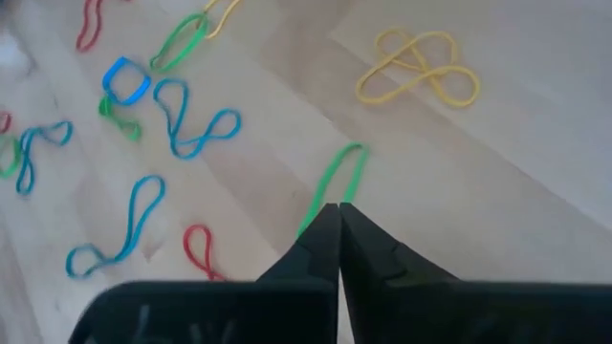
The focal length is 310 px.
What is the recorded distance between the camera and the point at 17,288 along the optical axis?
1.057 feet

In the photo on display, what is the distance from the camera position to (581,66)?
0.563ft

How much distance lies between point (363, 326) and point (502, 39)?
19.9 centimetres

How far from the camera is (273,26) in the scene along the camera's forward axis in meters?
0.263

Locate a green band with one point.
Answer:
[333, 186]

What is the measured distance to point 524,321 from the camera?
0.113 feet

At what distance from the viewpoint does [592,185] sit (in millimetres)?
159

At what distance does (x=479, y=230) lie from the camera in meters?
0.174

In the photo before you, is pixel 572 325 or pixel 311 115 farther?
pixel 311 115

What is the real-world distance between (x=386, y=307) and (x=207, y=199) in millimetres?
216

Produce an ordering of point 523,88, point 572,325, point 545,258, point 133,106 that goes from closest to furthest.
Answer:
point 572,325, point 545,258, point 523,88, point 133,106

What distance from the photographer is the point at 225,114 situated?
0.263 m

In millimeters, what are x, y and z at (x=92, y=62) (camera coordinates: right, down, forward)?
(-245, -125, 357)

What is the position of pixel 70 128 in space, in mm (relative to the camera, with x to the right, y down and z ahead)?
(-263, -47, 346)

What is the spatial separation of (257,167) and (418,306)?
20.2 centimetres

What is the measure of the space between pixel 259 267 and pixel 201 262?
0.052 metres

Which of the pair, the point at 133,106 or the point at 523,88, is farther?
the point at 133,106

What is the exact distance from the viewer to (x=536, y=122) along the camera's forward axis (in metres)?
0.174
